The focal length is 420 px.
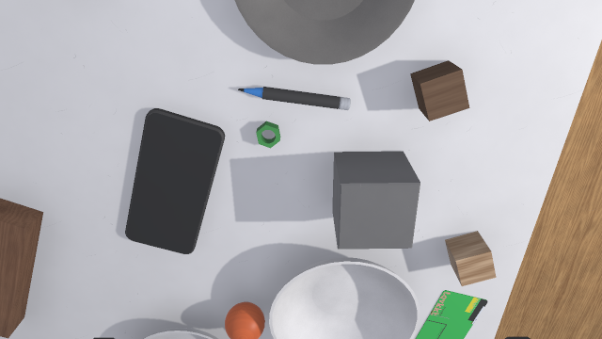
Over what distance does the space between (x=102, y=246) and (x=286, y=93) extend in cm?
25.1

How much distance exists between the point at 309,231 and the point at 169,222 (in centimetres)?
13.8

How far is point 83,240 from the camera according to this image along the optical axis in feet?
1.392

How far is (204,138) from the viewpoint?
36.7cm

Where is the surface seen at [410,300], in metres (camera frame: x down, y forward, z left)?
(0.131, 0.417, -0.109)

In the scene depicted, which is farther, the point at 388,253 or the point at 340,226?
the point at 388,253

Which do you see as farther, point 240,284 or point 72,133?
point 240,284

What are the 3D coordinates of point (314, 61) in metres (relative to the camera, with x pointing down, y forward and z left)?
(-0.084, 0.326, -0.011)

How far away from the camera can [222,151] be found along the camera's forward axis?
15.01 inches

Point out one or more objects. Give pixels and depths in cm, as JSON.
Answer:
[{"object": "phone", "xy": [173, 180], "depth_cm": 38.5}, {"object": "ball", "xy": [245, 321], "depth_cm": 42.7}, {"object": "block", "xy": [374, 200], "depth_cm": 33.2}, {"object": "nut", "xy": [268, 141], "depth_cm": 37.1}, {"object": "cube", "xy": [440, 90], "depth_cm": 32.4}, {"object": "bowl", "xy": [345, 303], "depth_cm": 45.9}]

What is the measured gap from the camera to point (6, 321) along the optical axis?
1.421 ft

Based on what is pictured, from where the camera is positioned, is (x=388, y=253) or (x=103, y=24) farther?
(x=388, y=253)

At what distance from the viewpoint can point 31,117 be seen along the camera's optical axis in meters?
0.366

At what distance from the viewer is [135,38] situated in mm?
337

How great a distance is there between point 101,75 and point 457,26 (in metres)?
0.295

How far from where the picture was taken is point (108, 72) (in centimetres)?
34.9

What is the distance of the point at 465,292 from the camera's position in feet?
1.501

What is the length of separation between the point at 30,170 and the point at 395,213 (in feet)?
1.096
